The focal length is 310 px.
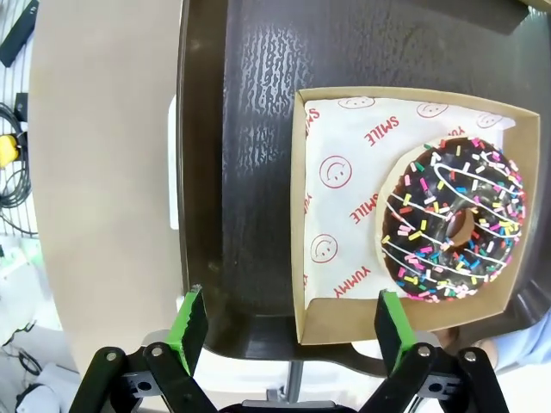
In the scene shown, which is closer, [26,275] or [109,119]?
[109,119]

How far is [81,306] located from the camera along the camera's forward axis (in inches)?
16.65

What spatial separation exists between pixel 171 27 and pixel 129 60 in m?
0.068

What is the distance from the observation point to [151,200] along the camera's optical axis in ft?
1.253

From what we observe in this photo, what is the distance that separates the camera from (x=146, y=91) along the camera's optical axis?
0.342 metres

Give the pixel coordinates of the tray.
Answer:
[241, 172]

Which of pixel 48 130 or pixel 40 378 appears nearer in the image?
pixel 48 130

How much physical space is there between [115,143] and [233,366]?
1.235ft

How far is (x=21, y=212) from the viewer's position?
51.6 cm

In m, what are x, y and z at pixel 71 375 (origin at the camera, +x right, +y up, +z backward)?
(-1.356, -1.054, -1.508)

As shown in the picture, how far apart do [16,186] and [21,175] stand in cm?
3.3

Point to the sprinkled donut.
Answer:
(452, 218)

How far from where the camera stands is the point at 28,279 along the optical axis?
50.8cm

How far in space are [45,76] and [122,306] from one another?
0.364 m

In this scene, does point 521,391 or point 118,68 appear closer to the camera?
point 118,68

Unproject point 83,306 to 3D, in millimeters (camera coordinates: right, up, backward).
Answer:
(-319, -152, -423)

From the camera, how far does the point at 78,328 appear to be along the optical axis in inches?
17.15

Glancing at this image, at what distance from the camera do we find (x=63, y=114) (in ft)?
1.114

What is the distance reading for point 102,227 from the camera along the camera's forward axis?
388 millimetres
